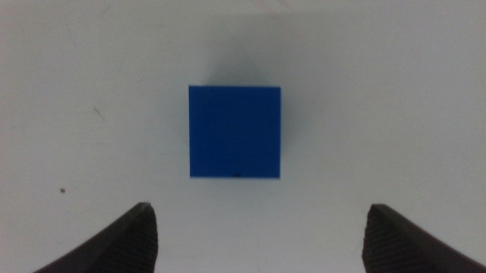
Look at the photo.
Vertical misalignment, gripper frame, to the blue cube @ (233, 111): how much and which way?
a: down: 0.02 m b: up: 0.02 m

b

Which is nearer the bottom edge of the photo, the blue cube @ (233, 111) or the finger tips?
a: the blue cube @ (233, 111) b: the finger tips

b

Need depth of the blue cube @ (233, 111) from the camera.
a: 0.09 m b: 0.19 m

b

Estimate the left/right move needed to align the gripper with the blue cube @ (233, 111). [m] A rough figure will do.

left: 0.01 m

